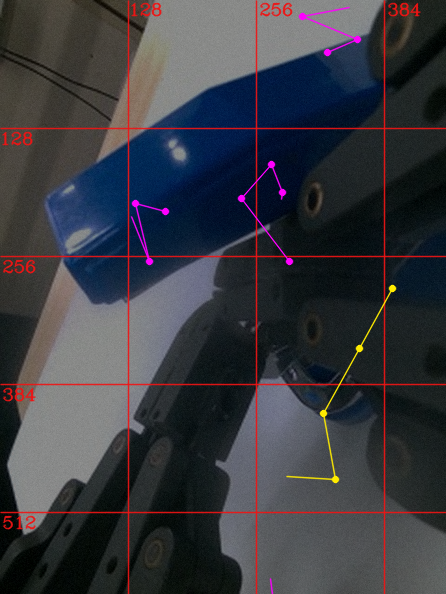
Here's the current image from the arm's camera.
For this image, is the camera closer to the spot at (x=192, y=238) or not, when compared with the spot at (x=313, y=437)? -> Yes
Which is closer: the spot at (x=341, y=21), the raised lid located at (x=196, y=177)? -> The raised lid located at (x=196, y=177)
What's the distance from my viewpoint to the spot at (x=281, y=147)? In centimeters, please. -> About 7.0 cm
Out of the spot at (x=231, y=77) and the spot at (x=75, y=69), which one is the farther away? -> The spot at (x=75, y=69)
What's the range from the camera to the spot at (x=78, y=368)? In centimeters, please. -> About 30.8 cm
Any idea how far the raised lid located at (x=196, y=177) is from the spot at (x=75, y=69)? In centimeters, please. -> About 134.6 cm
